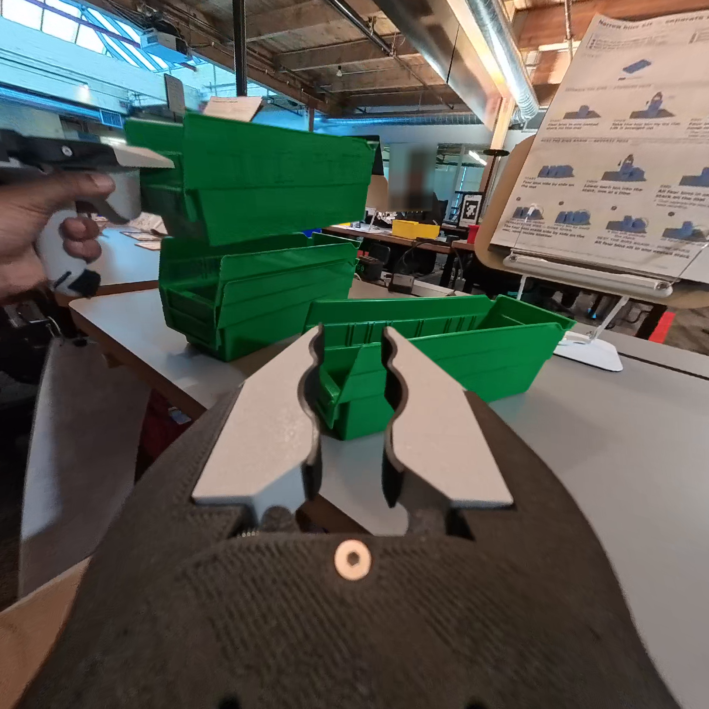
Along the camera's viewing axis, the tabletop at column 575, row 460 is 28.3 centimeters out.
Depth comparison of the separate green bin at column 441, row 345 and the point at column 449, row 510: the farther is the separate green bin at column 441, row 345.
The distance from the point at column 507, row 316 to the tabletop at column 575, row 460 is 19.6 centimeters.
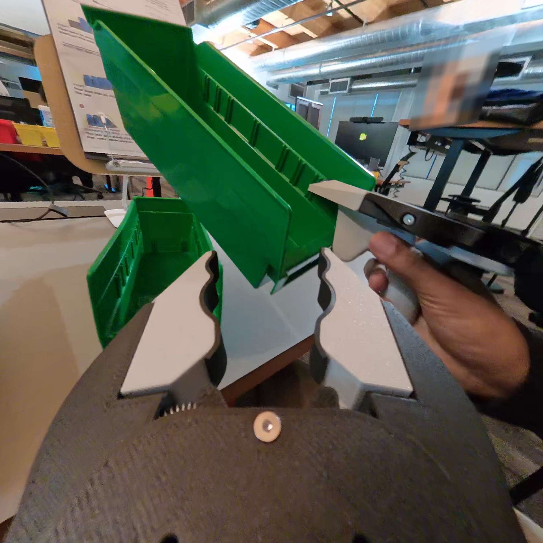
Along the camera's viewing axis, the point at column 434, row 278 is 15.1 centimeters out.
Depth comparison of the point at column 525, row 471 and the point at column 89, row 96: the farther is the point at column 525, row 471.
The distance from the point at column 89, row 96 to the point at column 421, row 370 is 63.8 centimeters.
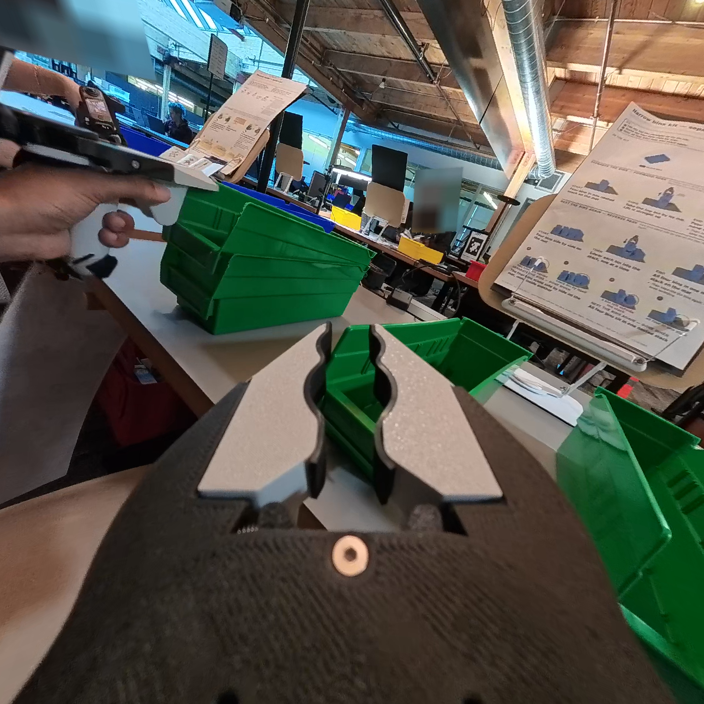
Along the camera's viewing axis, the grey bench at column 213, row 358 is 30.5 centimeters out.
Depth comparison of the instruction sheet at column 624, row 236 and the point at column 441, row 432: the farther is the instruction sheet at column 624, row 236.
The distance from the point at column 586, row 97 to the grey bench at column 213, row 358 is 624.4 centimeters.
